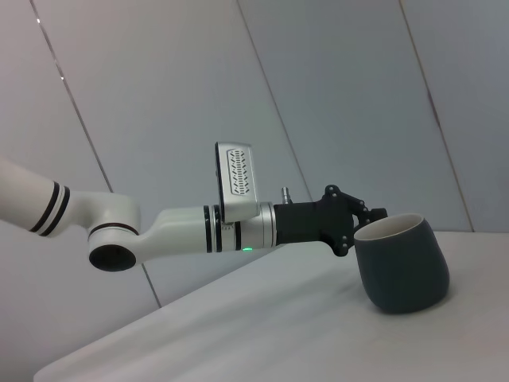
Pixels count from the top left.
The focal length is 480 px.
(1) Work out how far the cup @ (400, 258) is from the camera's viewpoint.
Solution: Approximately 0.507 m.
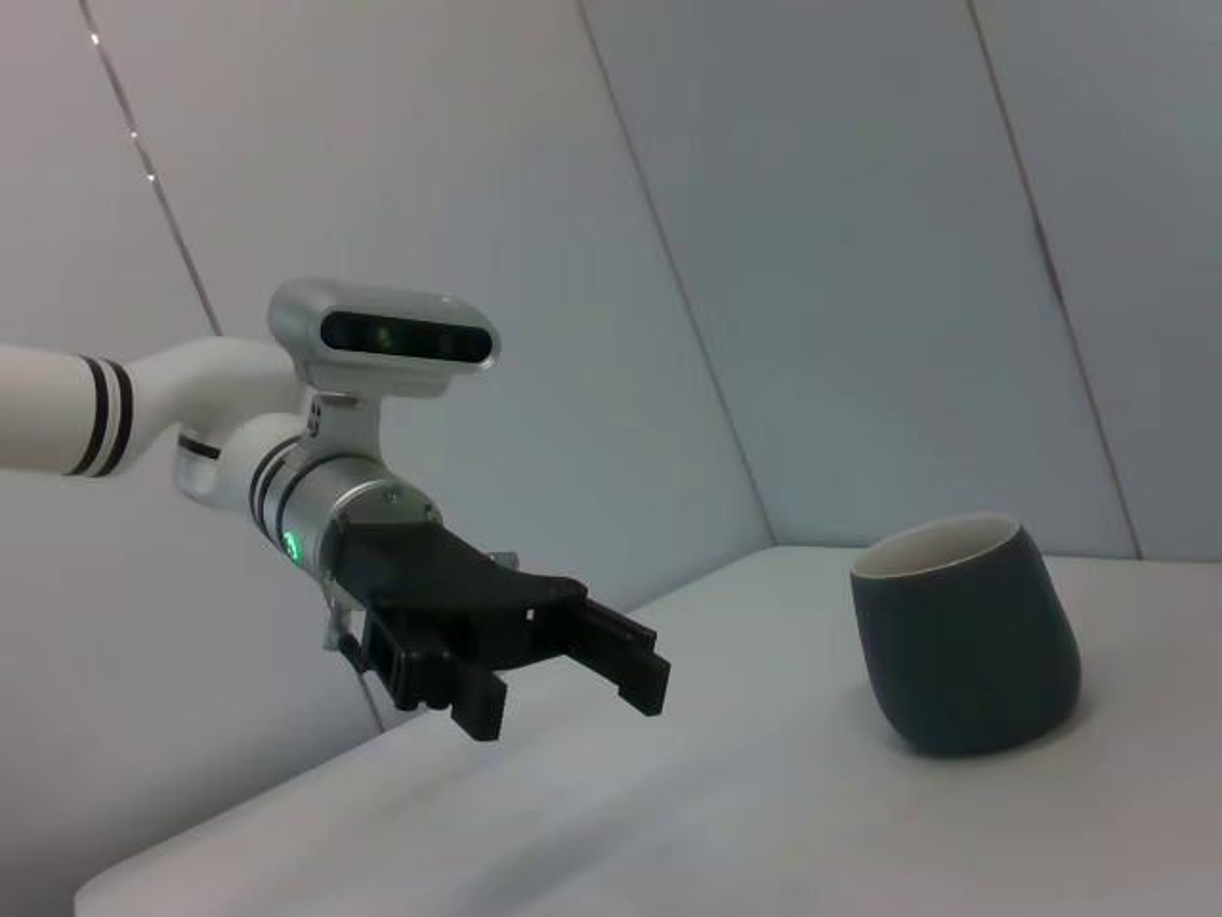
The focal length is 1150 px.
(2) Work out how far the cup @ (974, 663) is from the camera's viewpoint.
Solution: Approximately 0.502 m.
